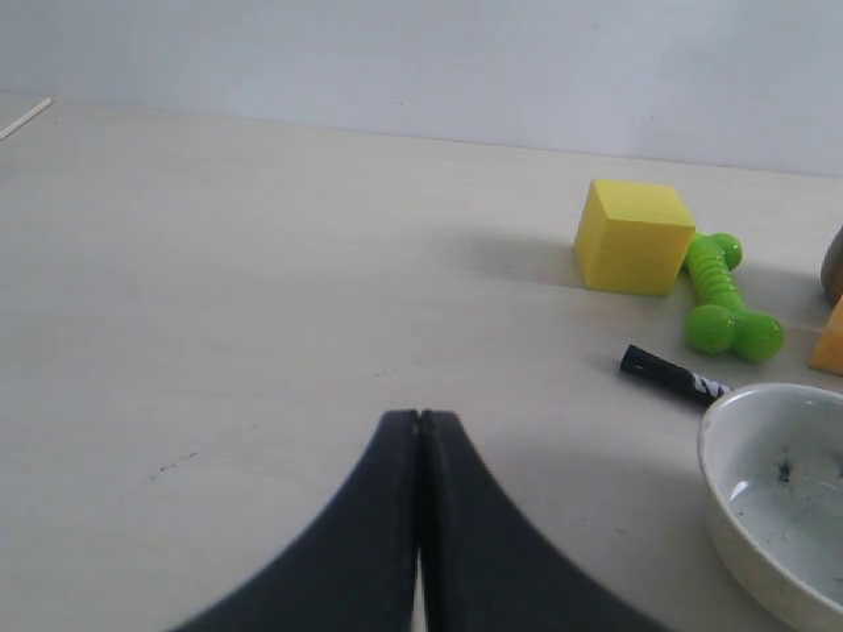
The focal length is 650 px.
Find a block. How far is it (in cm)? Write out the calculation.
Location: (636, 229)
Endpoints: (577, 231), (690, 244)
Size in pixels = √((690 − 577)² + (244 − 231)²) = 114 px
Physical size ≈ 8.0 cm
Distance from the camera = focal length × physical size / size in pixels = 650 × 8.0 / 114 = 45.6 cm
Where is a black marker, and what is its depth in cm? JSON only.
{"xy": [639, 362], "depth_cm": 38.5}
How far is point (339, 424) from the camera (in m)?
0.344
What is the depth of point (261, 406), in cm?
35.2
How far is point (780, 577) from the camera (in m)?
0.242
